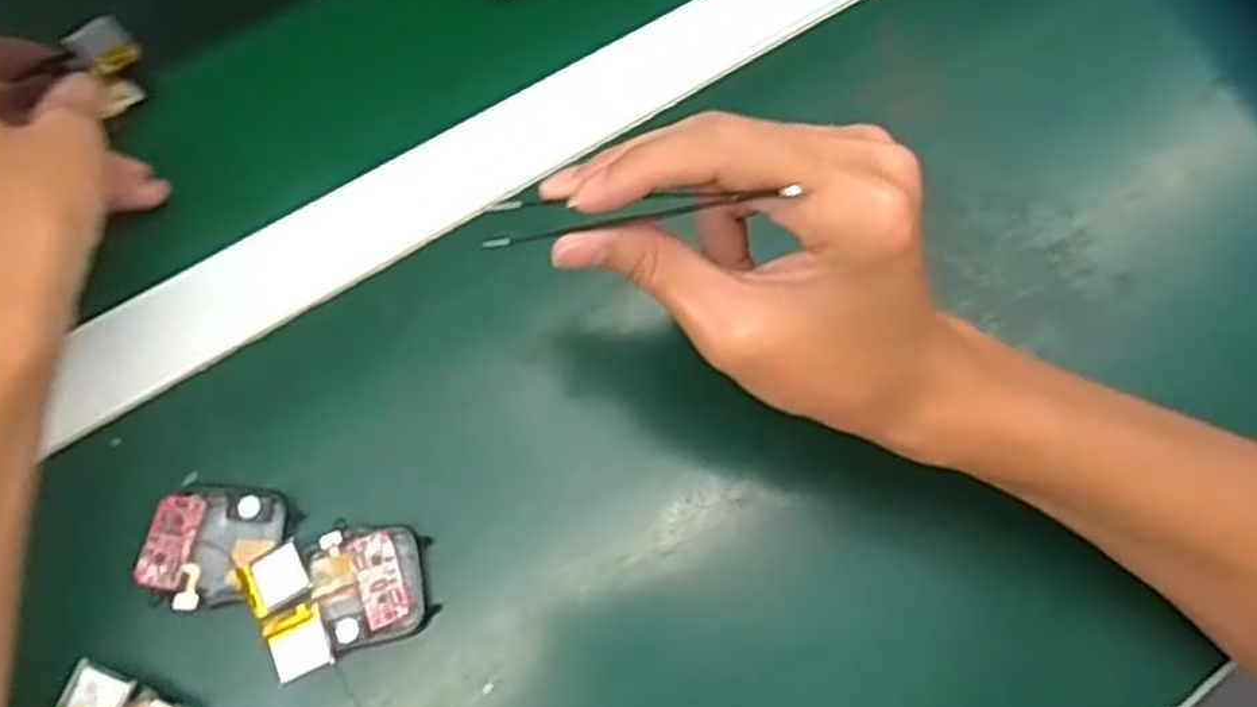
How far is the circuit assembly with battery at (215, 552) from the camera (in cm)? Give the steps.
Edge pixels: (144, 537), (290, 536)
Real size ~ 5.1 cm
Size in the image = sqrt((290 - 144)**2 + (537 - 536)**2) = 146 px
Focal length ~ 970 px
Distance = focal length * real size / size in the image = 970 * 5.1 / 146 = 33.9 cm
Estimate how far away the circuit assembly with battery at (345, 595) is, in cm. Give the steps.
Edge pixels: (251, 611), (421, 546)
Real size ~ 6.3 cm
Size in the image = sqrt((421 - 251)**2 + (611 - 546)**2) = 182 px
Distance = focal length * real size / size in the image = 970 * 6.3 / 182 = 33.6 cm
